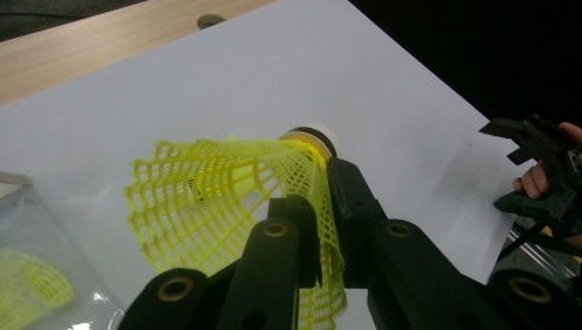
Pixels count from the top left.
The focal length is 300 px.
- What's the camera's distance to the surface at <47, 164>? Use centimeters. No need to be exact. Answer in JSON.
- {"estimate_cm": 28}
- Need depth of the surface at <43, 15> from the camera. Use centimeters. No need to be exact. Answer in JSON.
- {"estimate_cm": 114}
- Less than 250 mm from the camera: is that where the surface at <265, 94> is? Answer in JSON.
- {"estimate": false}
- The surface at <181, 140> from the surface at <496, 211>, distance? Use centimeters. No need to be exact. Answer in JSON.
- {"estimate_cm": 43}
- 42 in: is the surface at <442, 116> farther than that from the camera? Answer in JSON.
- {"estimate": false}
